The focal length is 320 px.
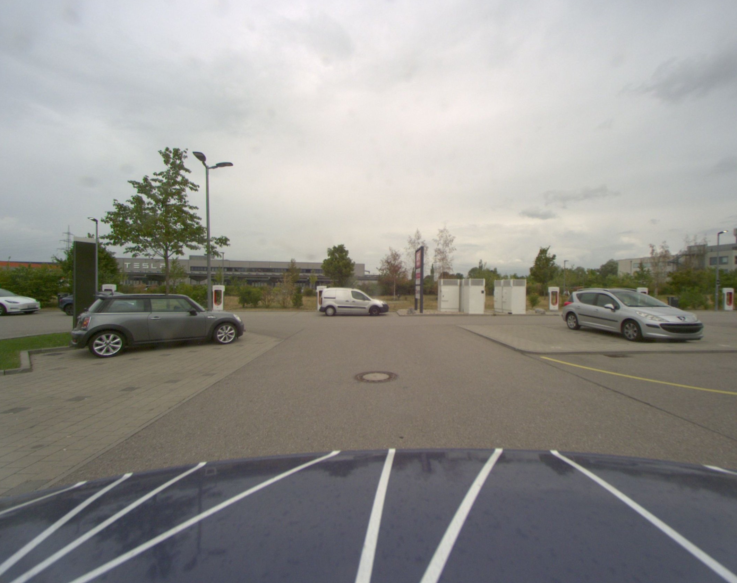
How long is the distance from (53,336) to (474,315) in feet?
63.0

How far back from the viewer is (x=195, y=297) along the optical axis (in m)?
24.3

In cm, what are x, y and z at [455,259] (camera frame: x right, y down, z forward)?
(1099, -389, 3827)

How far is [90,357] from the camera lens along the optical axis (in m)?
7.26

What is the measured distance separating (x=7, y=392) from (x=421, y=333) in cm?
969

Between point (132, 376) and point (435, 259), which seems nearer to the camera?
point (132, 376)

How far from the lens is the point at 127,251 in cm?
1103

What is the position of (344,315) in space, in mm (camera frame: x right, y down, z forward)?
(-1475, 1579, 21192)

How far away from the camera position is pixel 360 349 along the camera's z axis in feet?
28.5

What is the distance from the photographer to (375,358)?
746 cm

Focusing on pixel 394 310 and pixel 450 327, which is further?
pixel 394 310

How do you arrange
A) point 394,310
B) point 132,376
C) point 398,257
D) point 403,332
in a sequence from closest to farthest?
point 132,376 → point 403,332 → point 394,310 → point 398,257

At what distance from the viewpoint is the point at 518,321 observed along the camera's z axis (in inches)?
634

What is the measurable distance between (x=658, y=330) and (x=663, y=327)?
1.12 ft

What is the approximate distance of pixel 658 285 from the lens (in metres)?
42.2

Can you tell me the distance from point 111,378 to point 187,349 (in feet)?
9.11

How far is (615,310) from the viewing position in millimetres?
9087

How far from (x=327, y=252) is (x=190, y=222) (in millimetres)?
16777

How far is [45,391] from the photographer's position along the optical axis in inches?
225

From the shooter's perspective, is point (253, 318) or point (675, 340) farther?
point (253, 318)

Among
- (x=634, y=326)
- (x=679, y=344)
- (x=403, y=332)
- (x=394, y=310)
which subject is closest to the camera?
(x=679, y=344)

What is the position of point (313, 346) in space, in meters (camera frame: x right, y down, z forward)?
(-1.52, 1.58, 9.25)

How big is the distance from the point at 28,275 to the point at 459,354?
31799 mm
